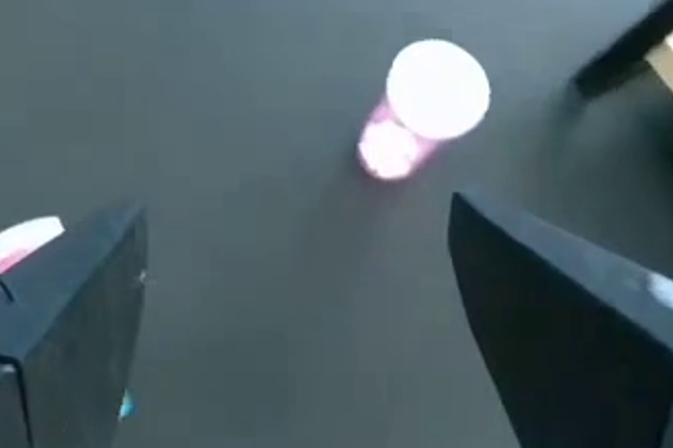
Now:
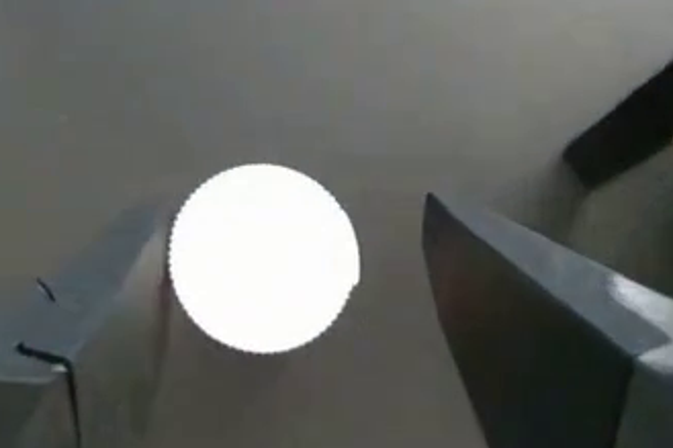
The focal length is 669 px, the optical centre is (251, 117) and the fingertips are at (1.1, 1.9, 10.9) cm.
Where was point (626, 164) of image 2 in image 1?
[614, 77]
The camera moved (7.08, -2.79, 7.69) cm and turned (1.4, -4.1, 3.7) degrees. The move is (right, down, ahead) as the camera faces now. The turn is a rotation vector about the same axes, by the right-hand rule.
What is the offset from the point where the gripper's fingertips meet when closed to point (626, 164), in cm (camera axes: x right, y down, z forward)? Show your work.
Match in image 1: (614, 77)
Lens distortion: small
With the camera's turn undone = (614, 77) rotated by (-1.4, 4.1, -3.7) degrees = (675, 66)
Parallax in y = 66 - 164 = -98 px
Pixels from centre = 66 - 117 = -51 px
Depth = (focal length * move down - pixels from centre * move ahead) / parallax = (669 * (-2.79) - (-51) * 7.69) / (-98) = (-1866.51 - (-392.19)) / (-98) = -1474.32 / (-98) = 15.0 cm
Right of the camera = (x - centre x) * depth / focal length = (626 - 251) * 15.0 / 669 = 8.4 cm
Down from the camera = (y - centre y) * depth / focal length = (164 - 117) * 15.0 / 669 = 1.1 cm
Offset = (right, down, depth) - fingertips = (8.4, 1.1, 15.0) - (1.1, 1.9, 10.9) = (7.3, -0.8, 4.1) cm
Would closing now pinch that exact spot? no
